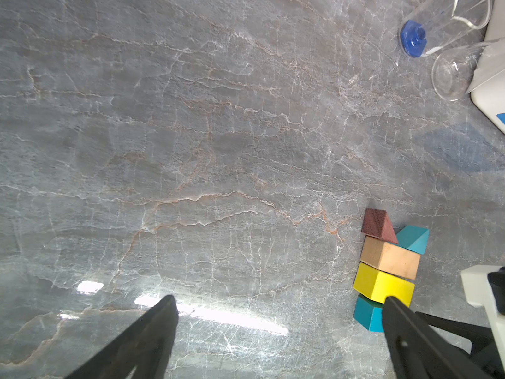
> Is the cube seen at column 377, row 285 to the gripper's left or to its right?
Hmm, right.
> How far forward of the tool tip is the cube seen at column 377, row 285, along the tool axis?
Roughly 3.7 in ahead of the tips.
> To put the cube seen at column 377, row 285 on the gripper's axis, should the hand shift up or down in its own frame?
You'd move down.
